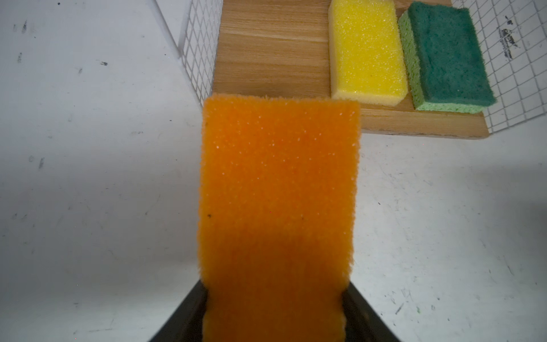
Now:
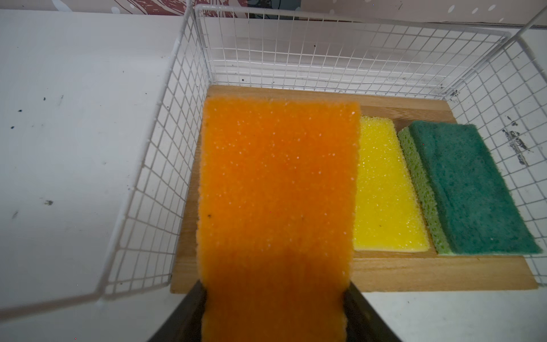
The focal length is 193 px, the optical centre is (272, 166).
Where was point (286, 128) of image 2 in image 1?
moved
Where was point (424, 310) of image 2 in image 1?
[397, 151]
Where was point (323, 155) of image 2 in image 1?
moved
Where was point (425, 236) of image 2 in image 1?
[405, 85]
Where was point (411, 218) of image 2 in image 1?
[396, 73]
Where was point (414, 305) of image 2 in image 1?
[391, 148]
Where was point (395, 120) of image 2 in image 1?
[397, 9]
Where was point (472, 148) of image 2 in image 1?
[460, 27]
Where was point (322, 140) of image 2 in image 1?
moved
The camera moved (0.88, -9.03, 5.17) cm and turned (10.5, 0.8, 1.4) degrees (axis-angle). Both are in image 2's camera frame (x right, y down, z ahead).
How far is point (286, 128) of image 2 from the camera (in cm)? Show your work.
Same point in image 1: it moved, so can't triangulate
Depth by eye ≈ 8.0 cm
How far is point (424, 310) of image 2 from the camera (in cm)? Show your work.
Same point in image 1: (397, 151)
Lens distortion: small, but non-square pixels can throw off triangulation
Depth by eye ≈ 15.6 cm
